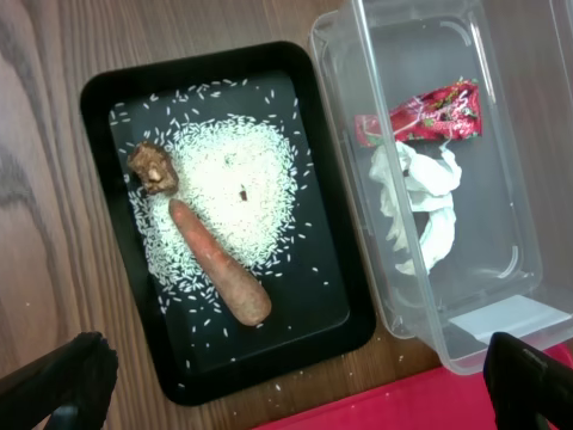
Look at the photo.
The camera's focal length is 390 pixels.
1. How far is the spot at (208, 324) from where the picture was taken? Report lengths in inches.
13.8 inches
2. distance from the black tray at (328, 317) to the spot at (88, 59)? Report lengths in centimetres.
31.5 centimetres
